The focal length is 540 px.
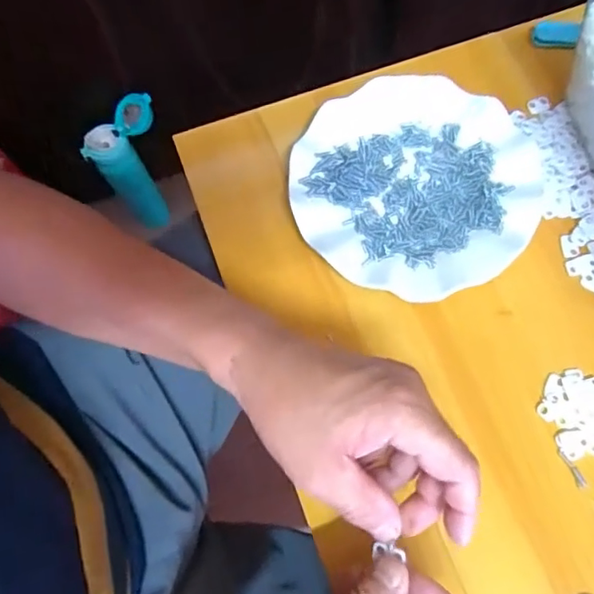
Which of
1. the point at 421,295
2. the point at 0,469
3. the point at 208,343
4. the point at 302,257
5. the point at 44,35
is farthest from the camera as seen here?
the point at 44,35

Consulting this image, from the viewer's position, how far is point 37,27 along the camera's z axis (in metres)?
0.774

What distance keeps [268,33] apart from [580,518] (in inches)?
30.10

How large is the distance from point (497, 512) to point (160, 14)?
754 mm

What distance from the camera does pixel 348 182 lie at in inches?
16.26

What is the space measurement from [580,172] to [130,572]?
1.492 ft

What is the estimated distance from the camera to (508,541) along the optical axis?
325 mm

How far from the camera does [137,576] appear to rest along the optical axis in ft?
1.330

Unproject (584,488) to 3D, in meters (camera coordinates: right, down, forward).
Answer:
(0.182, 0.121, 0.327)

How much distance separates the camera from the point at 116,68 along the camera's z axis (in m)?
0.843

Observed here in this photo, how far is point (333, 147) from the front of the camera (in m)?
0.425

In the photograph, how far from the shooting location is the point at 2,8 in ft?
2.453

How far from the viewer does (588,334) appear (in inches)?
14.46

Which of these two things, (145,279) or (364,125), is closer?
(145,279)

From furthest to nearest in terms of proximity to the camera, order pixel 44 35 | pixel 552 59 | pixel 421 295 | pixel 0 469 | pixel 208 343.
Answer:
pixel 44 35, pixel 552 59, pixel 421 295, pixel 0 469, pixel 208 343

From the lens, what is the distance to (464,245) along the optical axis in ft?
1.287

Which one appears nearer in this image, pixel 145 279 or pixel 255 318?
pixel 255 318

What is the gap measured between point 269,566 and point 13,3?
2.450 feet

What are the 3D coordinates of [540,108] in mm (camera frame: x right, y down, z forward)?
(201, -156, 438)

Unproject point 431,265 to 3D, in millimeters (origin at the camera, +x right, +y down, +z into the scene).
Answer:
(97, -23, 385)

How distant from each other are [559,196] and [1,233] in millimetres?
379

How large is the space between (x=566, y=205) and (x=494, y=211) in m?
0.060
